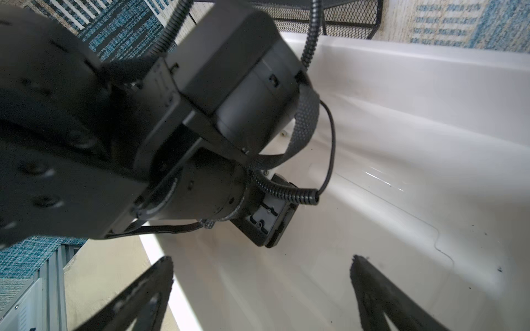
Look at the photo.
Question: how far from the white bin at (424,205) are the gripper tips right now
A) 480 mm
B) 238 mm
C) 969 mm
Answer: B

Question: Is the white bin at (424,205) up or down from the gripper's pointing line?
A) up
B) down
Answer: B

